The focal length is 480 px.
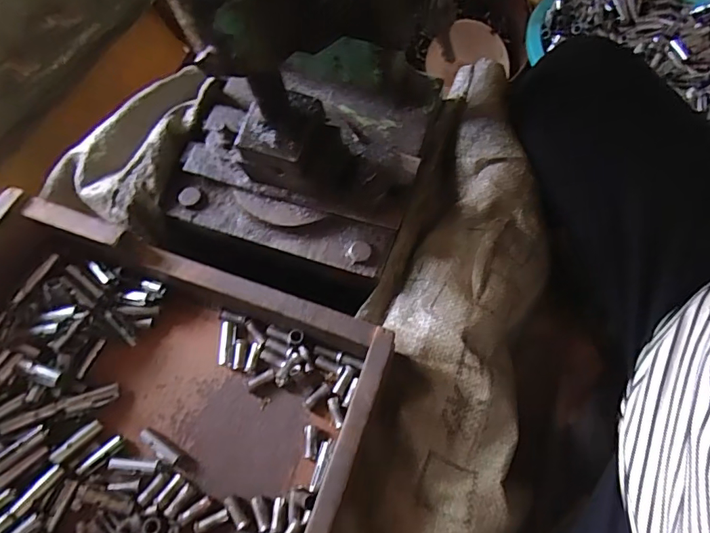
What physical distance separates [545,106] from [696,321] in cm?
25.7

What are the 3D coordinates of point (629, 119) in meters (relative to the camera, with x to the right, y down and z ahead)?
(0.276, -0.148, 0.462)

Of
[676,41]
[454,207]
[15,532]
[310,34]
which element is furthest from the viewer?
[676,41]

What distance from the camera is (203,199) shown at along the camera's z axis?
0.46 metres

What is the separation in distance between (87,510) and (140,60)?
20.21 inches

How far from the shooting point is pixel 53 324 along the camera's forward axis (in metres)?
0.40

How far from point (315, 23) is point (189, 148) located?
23.9cm

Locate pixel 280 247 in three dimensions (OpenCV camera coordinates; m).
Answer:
(-0.066, -0.018, 0.441)

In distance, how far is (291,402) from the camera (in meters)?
0.41

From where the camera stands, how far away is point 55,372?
0.40 m

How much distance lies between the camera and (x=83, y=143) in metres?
0.46

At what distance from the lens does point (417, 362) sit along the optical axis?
1.369 feet

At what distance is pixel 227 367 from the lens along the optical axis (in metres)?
0.42

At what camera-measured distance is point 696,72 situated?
2.104ft

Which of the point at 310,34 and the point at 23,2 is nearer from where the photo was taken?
the point at 310,34

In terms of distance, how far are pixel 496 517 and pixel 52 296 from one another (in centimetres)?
39.9

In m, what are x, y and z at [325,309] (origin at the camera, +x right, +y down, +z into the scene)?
(-0.023, 0.034, 0.392)

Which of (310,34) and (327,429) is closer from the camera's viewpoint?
(310,34)

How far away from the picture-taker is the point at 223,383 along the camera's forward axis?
424 millimetres

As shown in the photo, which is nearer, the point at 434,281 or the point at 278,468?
the point at 278,468

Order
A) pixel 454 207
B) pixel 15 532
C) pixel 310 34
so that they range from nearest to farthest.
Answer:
1. pixel 310 34
2. pixel 15 532
3. pixel 454 207

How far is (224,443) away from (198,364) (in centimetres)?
7.1

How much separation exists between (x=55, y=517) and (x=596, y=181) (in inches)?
22.38
